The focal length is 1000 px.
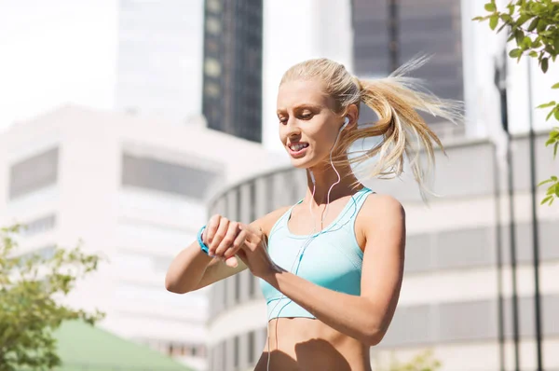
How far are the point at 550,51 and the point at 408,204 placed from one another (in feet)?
152

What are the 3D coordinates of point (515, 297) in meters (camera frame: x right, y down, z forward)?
(6.94, 3.30, 29.36)

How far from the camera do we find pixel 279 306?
2.96 metres

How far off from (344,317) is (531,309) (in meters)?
44.5

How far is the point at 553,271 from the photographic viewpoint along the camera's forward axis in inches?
1832

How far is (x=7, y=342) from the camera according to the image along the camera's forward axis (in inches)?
583

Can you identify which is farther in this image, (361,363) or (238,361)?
(238,361)

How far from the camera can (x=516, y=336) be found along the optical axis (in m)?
29.4

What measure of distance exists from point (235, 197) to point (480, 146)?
16.0 metres

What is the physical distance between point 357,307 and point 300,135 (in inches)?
24.3

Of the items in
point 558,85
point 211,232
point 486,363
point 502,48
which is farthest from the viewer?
point 486,363

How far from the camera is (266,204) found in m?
55.7

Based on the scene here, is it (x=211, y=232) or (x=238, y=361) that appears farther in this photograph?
(x=238, y=361)

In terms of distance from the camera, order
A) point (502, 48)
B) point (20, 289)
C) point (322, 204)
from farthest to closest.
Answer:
point (502, 48) → point (20, 289) → point (322, 204)

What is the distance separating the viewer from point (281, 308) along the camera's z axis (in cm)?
295

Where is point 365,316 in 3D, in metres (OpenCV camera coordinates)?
(0.22, 0.34, 2.61)

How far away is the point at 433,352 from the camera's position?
47281 mm

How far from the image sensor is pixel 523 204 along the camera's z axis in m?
47.4

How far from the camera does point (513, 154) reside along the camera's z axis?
47.1 metres

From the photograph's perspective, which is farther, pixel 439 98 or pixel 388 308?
pixel 439 98

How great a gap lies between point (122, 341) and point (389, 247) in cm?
1687

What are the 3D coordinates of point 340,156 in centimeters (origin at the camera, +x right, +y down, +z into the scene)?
(19, -9, 309)

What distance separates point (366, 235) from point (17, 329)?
12.6 m
